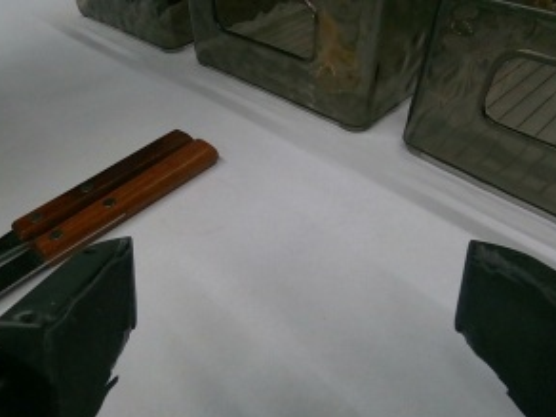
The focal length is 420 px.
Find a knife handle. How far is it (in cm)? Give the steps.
Location: (71, 202)
Opposite edges: (17, 234), (189, 135)
Apparent size = √((189 - 17)² + (234 - 135)²) = 198 px
Physical size ≈ 9.6 cm
Depth = focal length · physical size / apparent size = 420 · 9.6 / 198 = 20.4 cm
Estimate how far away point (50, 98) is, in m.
0.285
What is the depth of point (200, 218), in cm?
19.4
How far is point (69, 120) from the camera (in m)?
0.262
